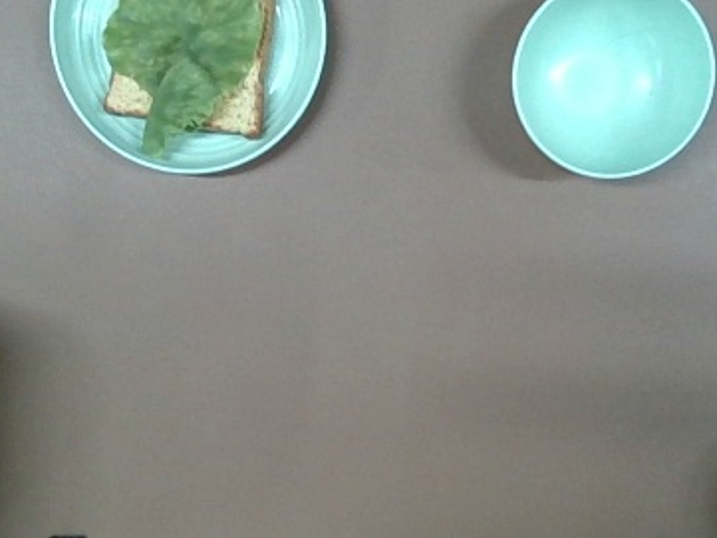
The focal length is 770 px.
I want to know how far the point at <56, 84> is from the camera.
58.6 cm.
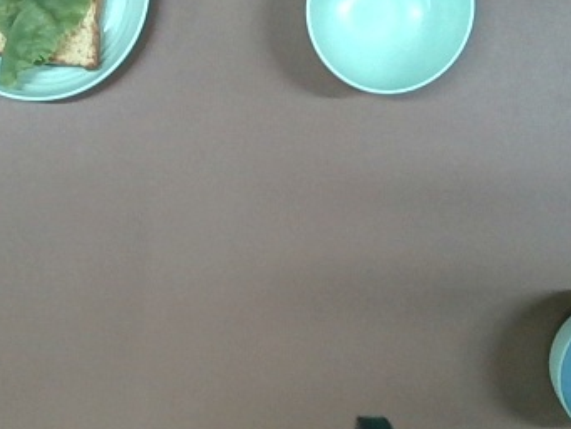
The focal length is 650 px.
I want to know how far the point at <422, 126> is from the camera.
60.5 cm.
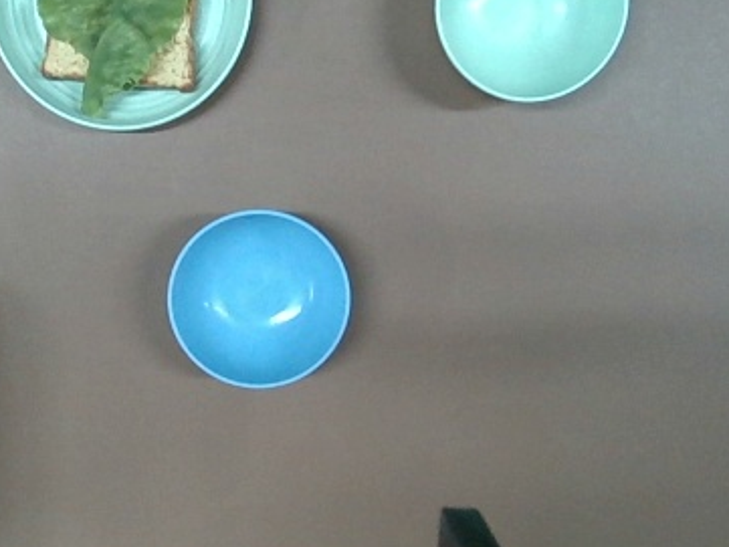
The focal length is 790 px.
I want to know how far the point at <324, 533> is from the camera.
67.0 cm.
